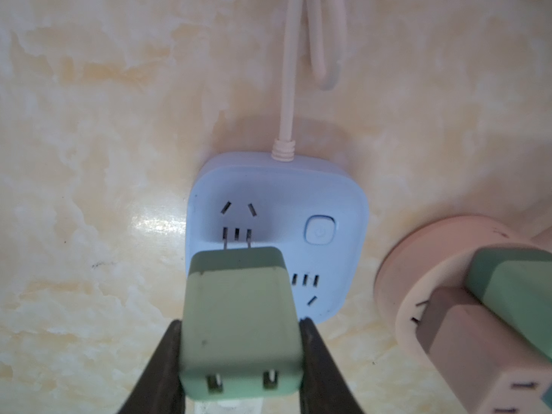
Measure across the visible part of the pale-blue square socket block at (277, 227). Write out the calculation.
Actual span: about 9.9 cm
Edges: (189, 197), (360, 255)
Apparent span = sqrt((360 - 189)^2 + (255 - 197)^2) = 181 px
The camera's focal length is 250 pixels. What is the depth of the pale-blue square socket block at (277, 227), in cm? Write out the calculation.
Distance from the camera = focal length * actual span / apparent span = 250 * 9.9 / 181 = 13.7 cm
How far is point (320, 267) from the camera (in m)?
0.14
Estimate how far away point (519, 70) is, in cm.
13.5
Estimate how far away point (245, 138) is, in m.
0.15
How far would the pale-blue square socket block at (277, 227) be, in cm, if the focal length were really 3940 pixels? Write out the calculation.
Distance from the camera = focal length * actual span / apparent span = 3940 * 9.9 / 181 = 215.5 cm
